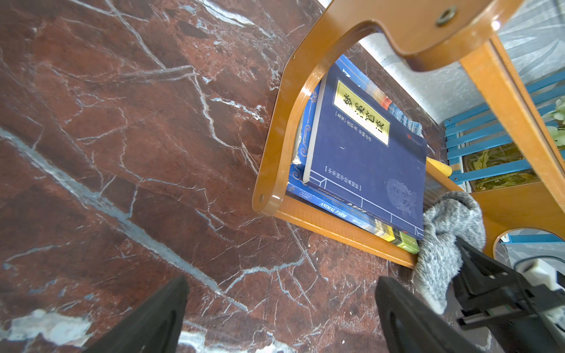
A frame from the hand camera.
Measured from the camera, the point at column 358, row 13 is 0.135 m away.
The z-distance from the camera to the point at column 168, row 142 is 0.156 m.
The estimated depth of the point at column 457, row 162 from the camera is 0.478 m.
